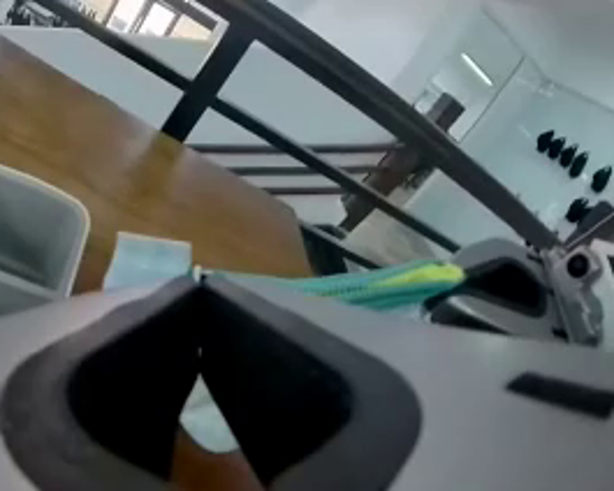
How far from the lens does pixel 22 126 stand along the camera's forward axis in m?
0.308

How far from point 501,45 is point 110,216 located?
14.216 ft

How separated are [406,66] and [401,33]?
18.32 inches

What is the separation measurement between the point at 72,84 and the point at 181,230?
311 millimetres

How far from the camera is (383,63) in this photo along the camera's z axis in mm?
3403

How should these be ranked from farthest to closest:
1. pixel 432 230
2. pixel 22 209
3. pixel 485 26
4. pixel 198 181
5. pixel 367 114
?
pixel 485 26, pixel 432 230, pixel 367 114, pixel 198 181, pixel 22 209

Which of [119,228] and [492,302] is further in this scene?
[119,228]

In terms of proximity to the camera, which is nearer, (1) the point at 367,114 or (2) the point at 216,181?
(2) the point at 216,181

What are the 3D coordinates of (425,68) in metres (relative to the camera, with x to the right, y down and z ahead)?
(1.238, -1.601, 3.171)

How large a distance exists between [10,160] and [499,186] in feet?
3.554

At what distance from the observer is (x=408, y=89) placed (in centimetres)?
326.2

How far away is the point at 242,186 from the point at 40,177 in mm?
358

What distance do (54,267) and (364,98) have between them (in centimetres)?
64.8

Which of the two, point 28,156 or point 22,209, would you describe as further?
point 28,156

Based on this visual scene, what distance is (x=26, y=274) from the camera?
0.239 metres

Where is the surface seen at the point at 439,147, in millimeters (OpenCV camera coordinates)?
(318, -211, 824)

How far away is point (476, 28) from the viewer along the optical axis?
317.2 cm

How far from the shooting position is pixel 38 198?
19.9cm

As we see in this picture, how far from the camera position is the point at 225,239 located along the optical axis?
1.582 feet

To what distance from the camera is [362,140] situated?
2.540m

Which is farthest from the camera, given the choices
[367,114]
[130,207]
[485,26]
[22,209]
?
[485,26]

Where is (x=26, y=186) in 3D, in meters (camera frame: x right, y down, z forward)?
(-0.189, -0.026, 0.190)

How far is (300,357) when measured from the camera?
0.270 ft
